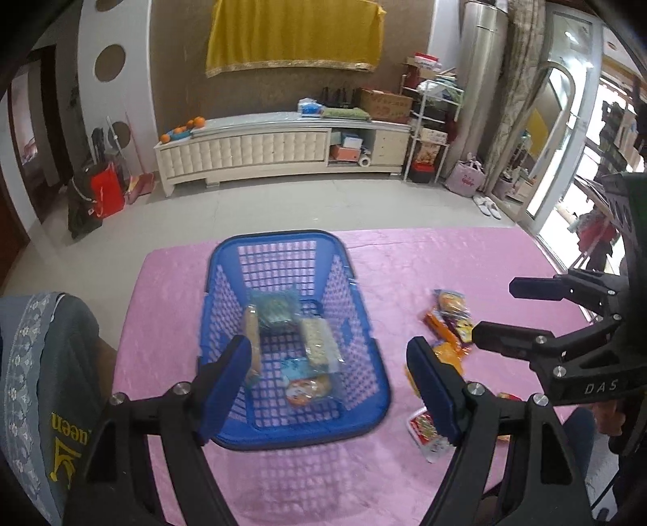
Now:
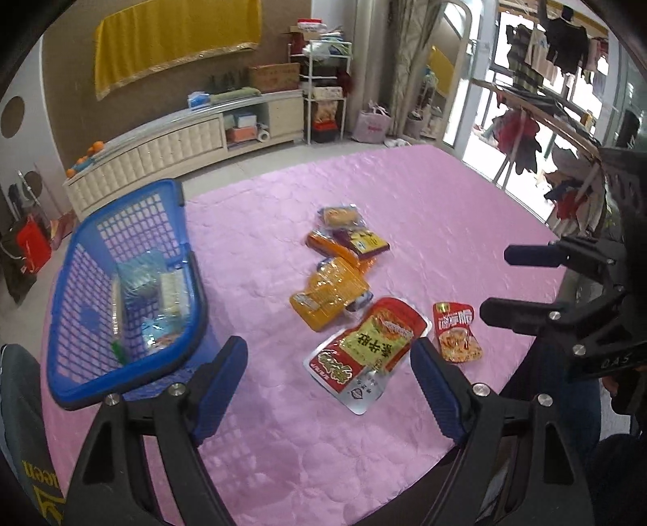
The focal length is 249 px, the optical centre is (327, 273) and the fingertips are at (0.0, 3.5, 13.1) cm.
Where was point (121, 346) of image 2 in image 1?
[255, 380]
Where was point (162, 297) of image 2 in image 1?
[305, 343]
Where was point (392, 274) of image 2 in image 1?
[478, 363]
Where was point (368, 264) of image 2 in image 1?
[465, 352]
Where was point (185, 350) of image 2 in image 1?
[369, 428]
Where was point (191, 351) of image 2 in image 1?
[372, 428]
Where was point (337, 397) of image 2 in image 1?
[420, 448]
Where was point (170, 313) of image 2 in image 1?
[318, 365]
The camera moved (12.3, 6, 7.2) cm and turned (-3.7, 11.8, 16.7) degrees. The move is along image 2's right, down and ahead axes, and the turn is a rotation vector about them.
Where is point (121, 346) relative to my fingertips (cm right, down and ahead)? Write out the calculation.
Same point in image 1: (255, 380)
Lens distortion: too large to triangulate
Depth by eye ≈ 19.7 cm
Right of the camera ≈ -23.0 cm
Down from the camera ≈ 8.1 cm
From the fingertips = (right, down, depth) − fingertips = (-23.0, 8.1, 19.7) − (0.0, 3.5, 13.1) = (-23.0, 4.6, 6.6) cm
Between the fingers? no
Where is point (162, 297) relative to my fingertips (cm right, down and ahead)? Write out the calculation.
Same point in image 1: (305, 343)
Lens distortion: too large to triangulate
Depth by eye ≈ 23.5 cm
Right of the camera ≈ -18.7 cm
Down from the camera ≈ 2.7 cm
From the fingertips = (right, down, depth) − fingertips = (-18.7, 2.7, 23.5) − (0.0, 3.5, 13.1) = (-18.7, -0.8, 10.4) cm
Between the fingers? no
